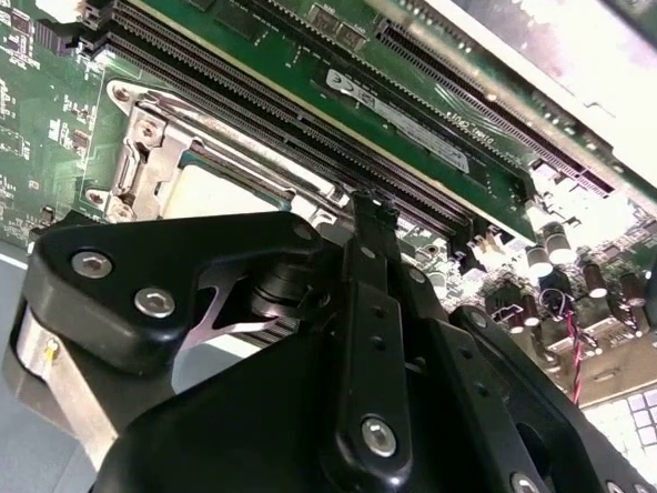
Input: The point at 430,481 is how far from the camera? Report lengths in centimetres.
Output: Roughly 6.7 centimetres from the viewpoint.
Input: I'm wondering how far the point at 610,324 is from the point at 643,293. Report lengths in centimetres.
Output: About 1.6 centimetres apart.
Input: Say which is more distant from the camera: the point at 154,73 or the point at 98,350.
Output: My answer is the point at 154,73.
Input: Estimate how far from the lens the point at 643,293 is. Report lengths in centimetres.
Output: That's 16.5 centimetres.
Input: Say how far the point at 154,73 is from the point at 177,169. Report lengths in centimetres.
Output: Estimated: 3.4 centimetres.
